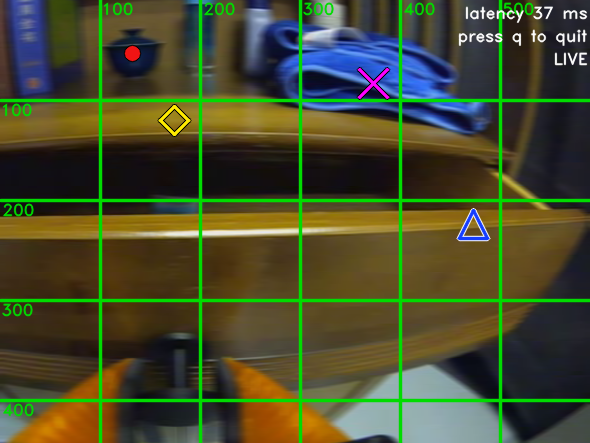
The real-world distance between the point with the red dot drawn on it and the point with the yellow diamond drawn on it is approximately 23.1 centimetres.
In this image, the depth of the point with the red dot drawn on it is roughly 33.6 centimetres.
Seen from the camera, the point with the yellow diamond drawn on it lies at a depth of 20.1 centimetres.
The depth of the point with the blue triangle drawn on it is 14.3 centimetres.
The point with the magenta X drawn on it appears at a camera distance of 25.1 centimetres.
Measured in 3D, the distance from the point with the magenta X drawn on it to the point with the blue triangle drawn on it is 16.2 centimetres.
